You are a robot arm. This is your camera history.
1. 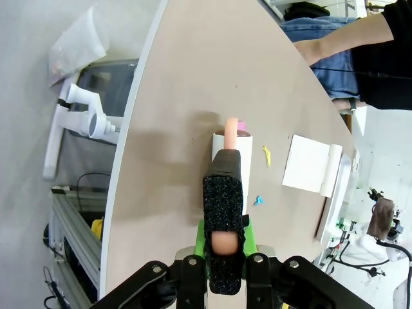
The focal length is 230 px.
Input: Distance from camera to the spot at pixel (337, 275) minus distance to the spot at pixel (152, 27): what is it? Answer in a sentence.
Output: The front-to-back separation from the spot at pixel (152, 27) back to the spot at pixel (337, 275) is 2753 mm.
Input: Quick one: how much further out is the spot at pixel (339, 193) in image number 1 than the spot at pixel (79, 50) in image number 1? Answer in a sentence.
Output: Subtracting the depth of the spot at pixel (79, 50) in image number 1 from that of the spot at pixel (339, 193) in image number 1 gives 288 mm.
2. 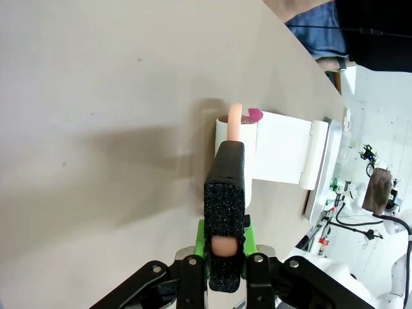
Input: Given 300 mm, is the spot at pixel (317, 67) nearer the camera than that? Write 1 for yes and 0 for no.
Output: 0
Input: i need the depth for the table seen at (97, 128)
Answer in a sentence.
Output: Relative to the camera, the table seen at (97, 128) sits at a depth of 158 mm.
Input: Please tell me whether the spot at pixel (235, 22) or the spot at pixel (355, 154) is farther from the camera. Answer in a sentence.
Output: Between the spot at pixel (235, 22) and the spot at pixel (355, 154), the one lying at greater depth is the spot at pixel (355, 154).
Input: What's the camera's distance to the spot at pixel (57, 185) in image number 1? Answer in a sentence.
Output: Seen from the camera, the spot at pixel (57, 185) in image number 1 lies at a depth of 857 mm.
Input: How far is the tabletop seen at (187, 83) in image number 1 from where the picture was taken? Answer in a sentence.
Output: The estimated depth of the tabletop seen at (187, 83) in image number 1 from the camera is 232 mm.
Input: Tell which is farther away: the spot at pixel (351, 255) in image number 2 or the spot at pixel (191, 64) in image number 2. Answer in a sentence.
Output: Checking the spot at pixel (351, 255) in image number 2 against the spot at pixel (191, 64) in image number 2, the farther from the camera turns out to be the spot at pixel (351, 255) in image number 2.
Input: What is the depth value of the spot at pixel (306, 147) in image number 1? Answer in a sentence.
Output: The spot at pixel (306, 147) in image number 1 lies at roughly 437 mm from the camera.
